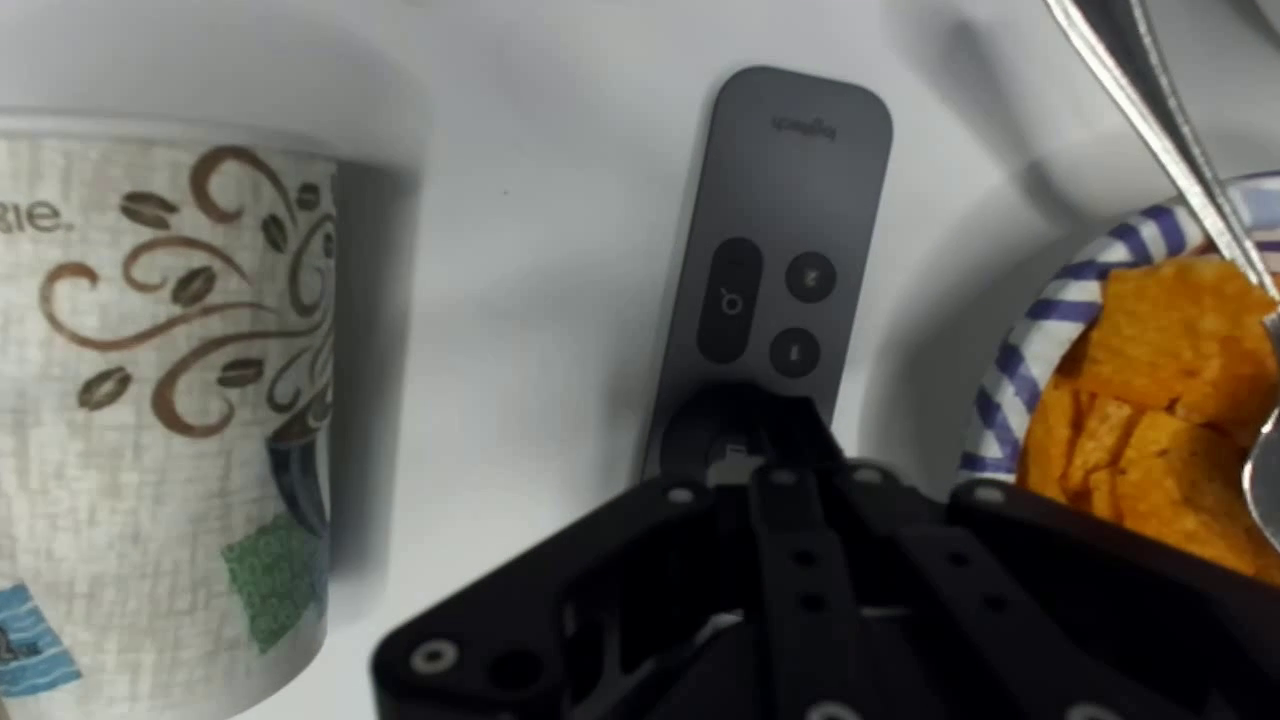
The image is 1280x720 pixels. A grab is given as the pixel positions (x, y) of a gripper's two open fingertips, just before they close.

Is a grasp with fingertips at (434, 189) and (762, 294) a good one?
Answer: No

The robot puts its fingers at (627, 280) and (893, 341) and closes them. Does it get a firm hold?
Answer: Yes

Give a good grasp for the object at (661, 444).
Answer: [[639, 255], [894, 308]]

